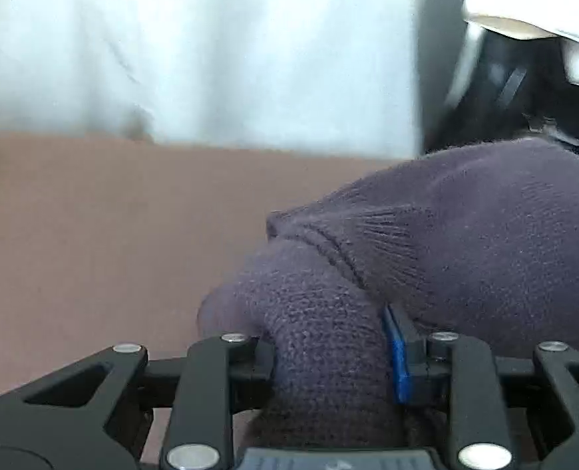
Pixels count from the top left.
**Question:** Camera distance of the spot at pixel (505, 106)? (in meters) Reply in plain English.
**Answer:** The spot at pixel (505, 106) is at a depth of 0.953 meters.

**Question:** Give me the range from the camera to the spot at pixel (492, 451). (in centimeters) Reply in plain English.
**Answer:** From the viewpoint of this photo, the spot at pixel (492, 451) is 6.3 centimeters away.

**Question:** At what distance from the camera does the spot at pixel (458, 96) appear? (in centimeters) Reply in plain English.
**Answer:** From the viewpoint of this photo, the spot at pixel (458, 96) is 100.0 centimeters away.

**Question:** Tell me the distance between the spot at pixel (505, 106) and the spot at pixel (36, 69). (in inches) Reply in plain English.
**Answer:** The estimated distance from the spot at pixel (36, 69) to the spot at pixel (505, 106) is 36.0 inches.

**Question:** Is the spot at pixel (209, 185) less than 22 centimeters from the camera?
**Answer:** No.

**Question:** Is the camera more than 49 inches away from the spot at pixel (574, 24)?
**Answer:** No.

